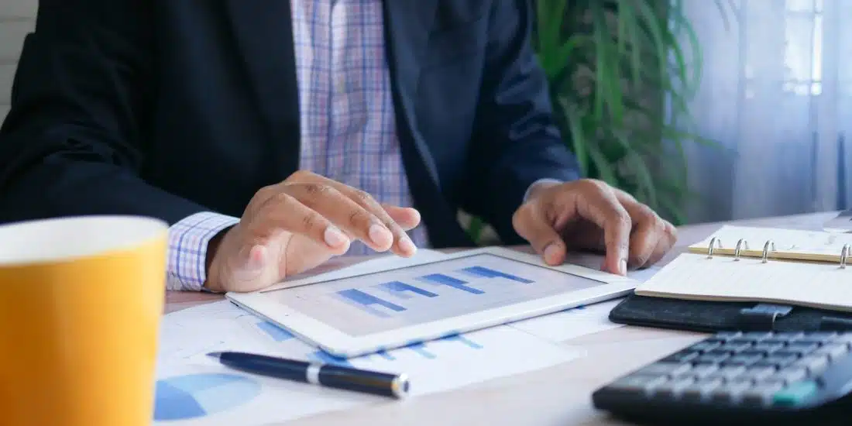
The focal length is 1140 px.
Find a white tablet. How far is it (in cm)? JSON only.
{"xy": [427, 298], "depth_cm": 82.4}
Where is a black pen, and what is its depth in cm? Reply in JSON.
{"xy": [317, 374], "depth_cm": 66.6}
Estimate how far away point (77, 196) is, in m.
0.969
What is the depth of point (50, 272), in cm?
53.8
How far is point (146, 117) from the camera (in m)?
1.191
